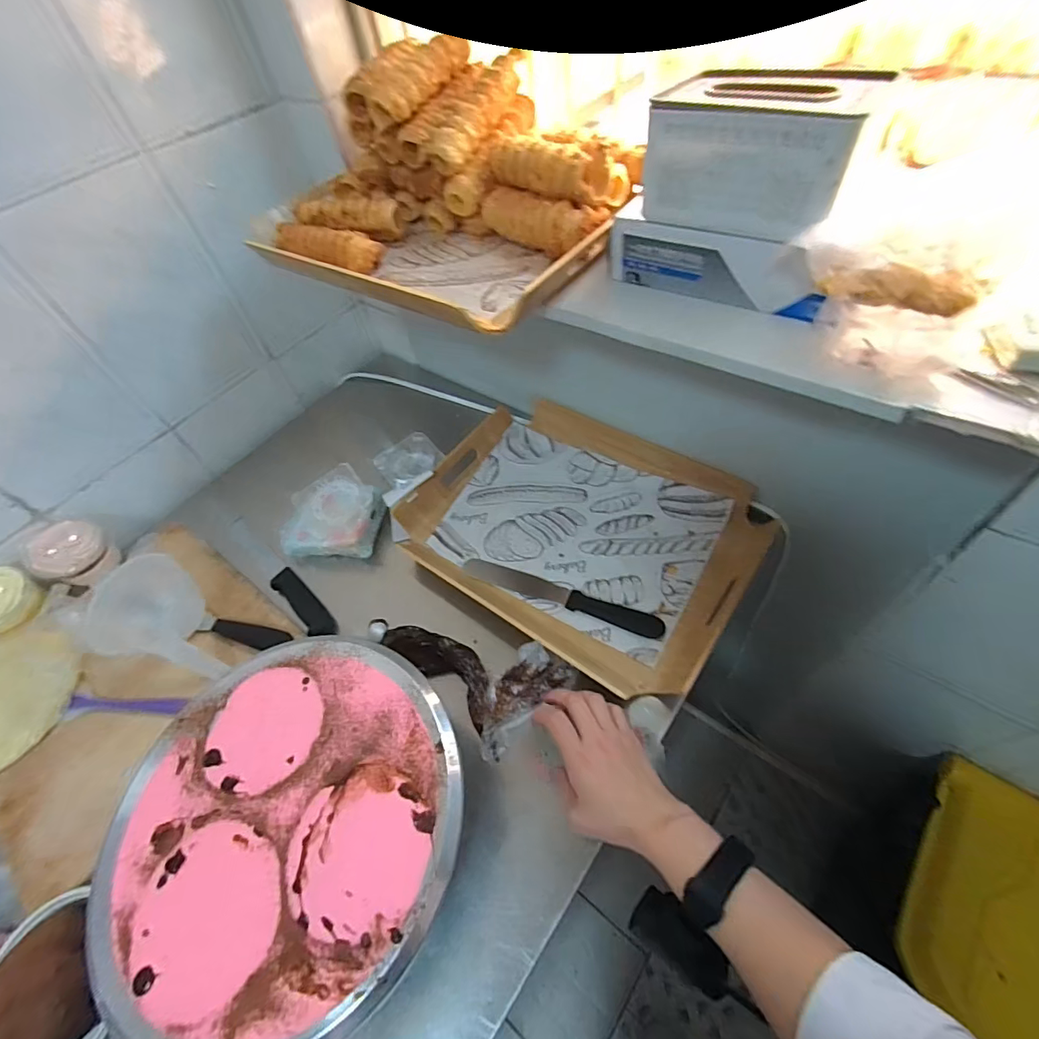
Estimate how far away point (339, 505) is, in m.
0.686
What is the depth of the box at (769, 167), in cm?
39.0
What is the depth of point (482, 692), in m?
0.517
